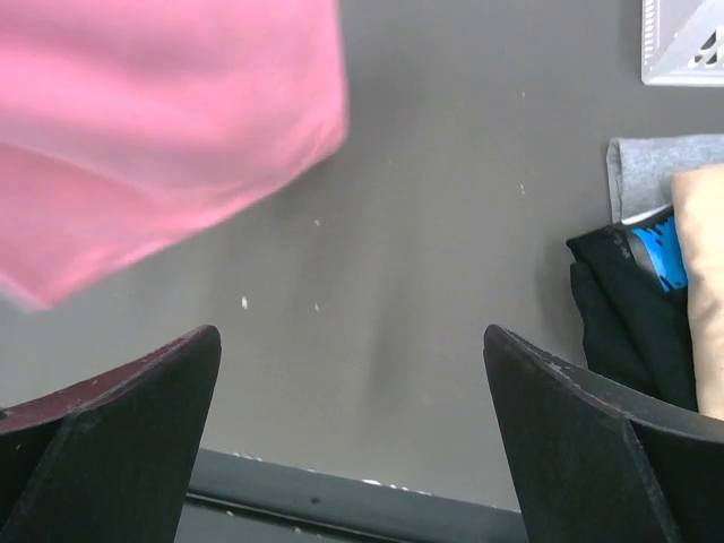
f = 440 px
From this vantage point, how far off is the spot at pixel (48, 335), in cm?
38.8

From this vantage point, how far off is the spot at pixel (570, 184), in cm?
35.0

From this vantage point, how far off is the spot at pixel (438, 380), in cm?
33.2

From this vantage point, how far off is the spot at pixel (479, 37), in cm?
39.2

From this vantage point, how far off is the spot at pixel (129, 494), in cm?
9.1

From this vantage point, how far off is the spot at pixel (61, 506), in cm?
7.0

